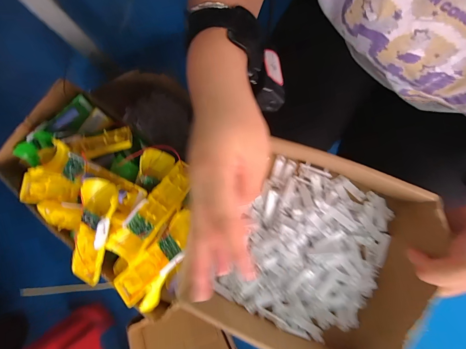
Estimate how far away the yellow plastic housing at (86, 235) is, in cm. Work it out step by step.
Endpoints: (102, 178), (89, 285)
Real size ≈ 15.2 cm
Apparent size = √((102 − 89)² + (285 − 178)²) = 108 px
Focal length ≈ 260 px
Depth = focal length × real size / apparent size = 260 × 15.2 / 108 = 36.6 cm
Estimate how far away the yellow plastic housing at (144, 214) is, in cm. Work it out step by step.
Endpoints: (185, 165), (108, 250)
Real size ≈ 17.0 cm
Apparent size = √((185 − 108)² + (250 − 165)²) = 115 px
Depth = focal length × real size / apparent size = 260 × 17.0 / 115 = 38.4 cm
